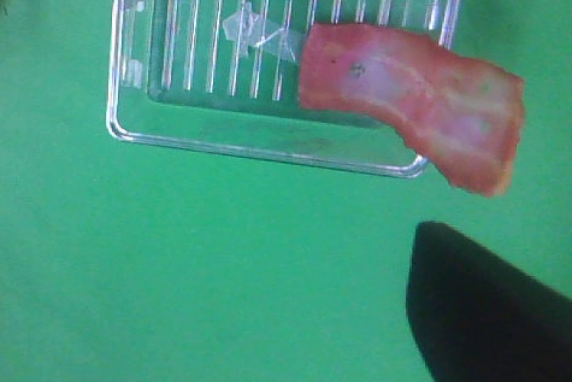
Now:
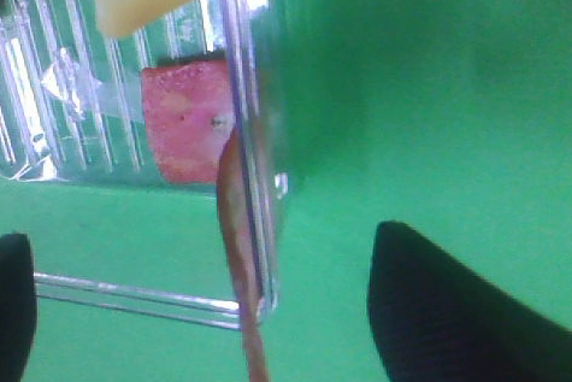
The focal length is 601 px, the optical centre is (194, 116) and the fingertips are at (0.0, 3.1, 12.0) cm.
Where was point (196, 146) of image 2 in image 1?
[334, 82]
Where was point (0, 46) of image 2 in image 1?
out of view
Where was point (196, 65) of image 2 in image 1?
[358, 25]
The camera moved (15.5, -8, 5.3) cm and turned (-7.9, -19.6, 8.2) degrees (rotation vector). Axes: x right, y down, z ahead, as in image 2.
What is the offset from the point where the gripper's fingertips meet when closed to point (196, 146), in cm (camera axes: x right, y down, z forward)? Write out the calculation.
Match in image 1: (334, 82)
Lens distortion: small
With the camera's turn undone = (334, 82) rotated by (7.9, 19.6, -8.2) degrees = (571, -55)
Shift in x = 571 − 196 = 375 px
Pixels from centre = 571 − 194 = 377 px
Depth = (focal length × move right − pixels from centre × move ahead) ÷ shift = (601 × 15.5 − 377 × 5.3) ÷ 375 = (9315.5 − 1998.1) ÷ 375 = 7317.4 ÷ 375 = 19.5 cm
Right of the camera = (x − centre x) × depth ÷ focal length = (196 − 194) × 19.5 ÷ 601 = 0.1 cm
Down from the camera = (y − centre y) × depth ÷ focal length = (146 − 116) × 19.5 ÷ 601 = 1.0 cm
Offset = (right, down, depth) − fingertips = (0.1, 1.0, 19.5) − (0.0, 3.1, 12.0) = (0.1, -2.1, 7.5) cm
Between the fingers? no
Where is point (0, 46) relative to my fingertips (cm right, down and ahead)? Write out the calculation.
Match in image 1: out of view, so can't triangulate
Depth ≈ 21.5 cm
Right of the camera = (x − centre x) × depth ÷ focal length = (0 − 194) × 21.5 ÷ 601 = -6.9 cm
Down from the camera = (y − centre y) × depth ÷ focal length = (46 − 116) × 21.5 ÷ 601 = -2.5 cm
Offset = (right, down, depth) − fingertips = (-6.9, -2.5, 21.5) − (0.0, 3.1, 12.0) = (-6.9, -5.6, 9.5) cm
Between the fingers? no
